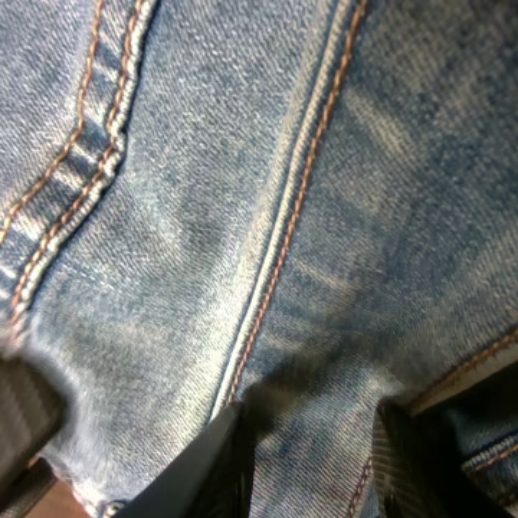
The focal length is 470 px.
Tell me if the tool tip is pointed at the jeans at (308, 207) with no more than 3 centimeters of miss. Return a boolean.
False

How far is the jeans in front of your fingers, counting only the direction they point? Report lengths in cm.
0.6 centimeters

